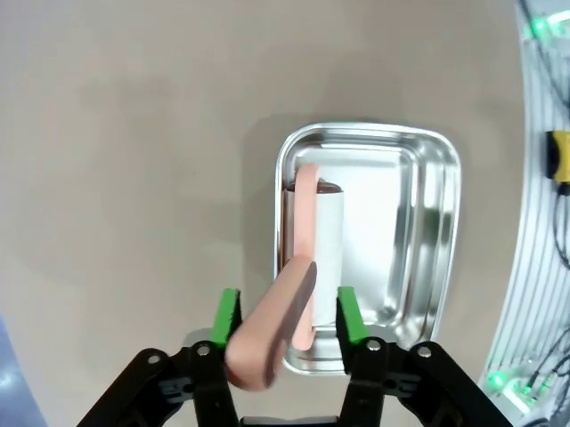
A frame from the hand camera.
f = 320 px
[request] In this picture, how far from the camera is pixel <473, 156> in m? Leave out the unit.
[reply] 0.252
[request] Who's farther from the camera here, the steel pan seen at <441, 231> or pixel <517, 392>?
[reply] pixel <517, 392>
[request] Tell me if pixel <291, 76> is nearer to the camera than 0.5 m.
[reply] Yes
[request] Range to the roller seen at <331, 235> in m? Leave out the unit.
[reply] 0.213
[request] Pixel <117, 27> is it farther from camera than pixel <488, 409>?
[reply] Yes
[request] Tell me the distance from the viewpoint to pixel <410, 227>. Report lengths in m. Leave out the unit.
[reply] 0.260
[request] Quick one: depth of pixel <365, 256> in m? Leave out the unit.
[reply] 0.268
